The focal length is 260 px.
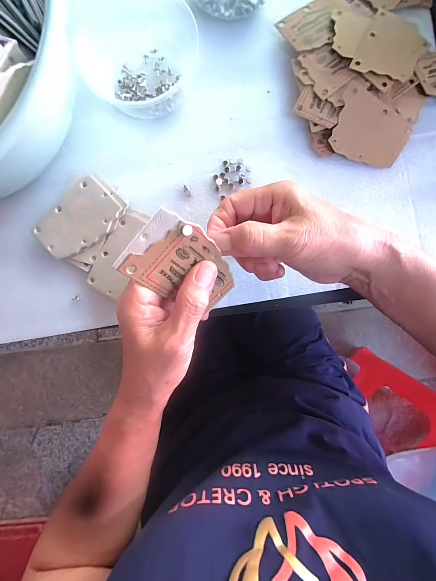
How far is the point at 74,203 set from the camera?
268 mm

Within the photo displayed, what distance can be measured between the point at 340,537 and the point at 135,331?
195mm

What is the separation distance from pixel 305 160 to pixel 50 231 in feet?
0.894

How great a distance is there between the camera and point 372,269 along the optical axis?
194mm

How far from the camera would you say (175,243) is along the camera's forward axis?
0.578 feet

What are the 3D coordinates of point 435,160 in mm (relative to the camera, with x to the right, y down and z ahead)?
(220, -131, 267)

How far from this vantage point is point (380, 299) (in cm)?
22.0

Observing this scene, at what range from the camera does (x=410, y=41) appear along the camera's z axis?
0.850ft

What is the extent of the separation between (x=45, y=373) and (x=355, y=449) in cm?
112.5

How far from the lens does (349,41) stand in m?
0.254

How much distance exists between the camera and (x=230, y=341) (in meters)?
0.445

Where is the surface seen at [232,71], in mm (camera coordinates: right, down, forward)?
(16, -231, 278)

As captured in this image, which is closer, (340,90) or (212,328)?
(340,90)

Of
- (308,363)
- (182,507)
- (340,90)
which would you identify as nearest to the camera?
(182,507)

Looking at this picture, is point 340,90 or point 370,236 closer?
point 370,236

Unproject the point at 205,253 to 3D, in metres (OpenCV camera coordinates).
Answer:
(-0.009, -0.027, 0.188)

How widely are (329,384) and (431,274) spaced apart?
27.5 centimetres

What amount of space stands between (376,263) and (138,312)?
0.565ft

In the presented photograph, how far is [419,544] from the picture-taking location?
15.8cm

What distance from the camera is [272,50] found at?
276 millimetres

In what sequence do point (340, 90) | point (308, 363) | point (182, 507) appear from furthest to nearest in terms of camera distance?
point (308, 363) → point (340, 90) → point (182, 507)

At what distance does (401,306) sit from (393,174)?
144mm

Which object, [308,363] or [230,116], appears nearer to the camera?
[230,116]
